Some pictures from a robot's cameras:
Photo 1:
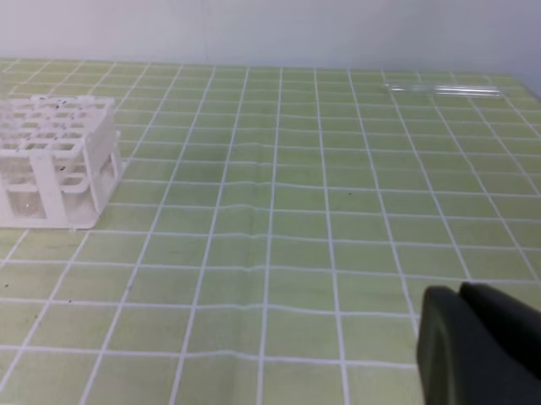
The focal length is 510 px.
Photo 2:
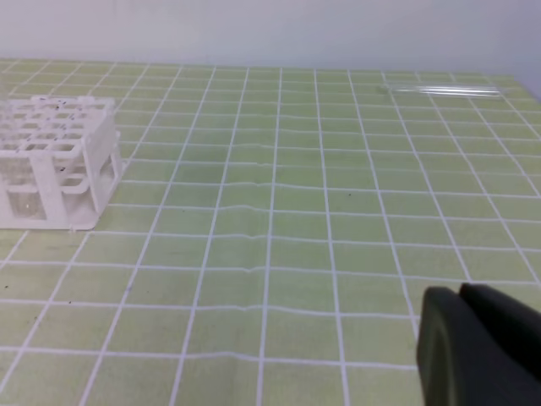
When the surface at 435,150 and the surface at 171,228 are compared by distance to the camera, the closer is the surface at 171,228.
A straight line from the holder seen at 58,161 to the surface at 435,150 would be 362 mm long.
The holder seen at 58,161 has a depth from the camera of 374 mm.
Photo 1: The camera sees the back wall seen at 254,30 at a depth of 728 mm.
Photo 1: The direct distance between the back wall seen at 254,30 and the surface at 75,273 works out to 491 mm.
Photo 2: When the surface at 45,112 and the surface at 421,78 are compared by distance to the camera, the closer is the surface at 45,112.
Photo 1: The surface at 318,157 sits 512 mm from the camera.
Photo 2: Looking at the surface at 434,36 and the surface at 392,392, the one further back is the surface at 434,36.
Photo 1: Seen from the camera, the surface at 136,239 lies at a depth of 395 mm.
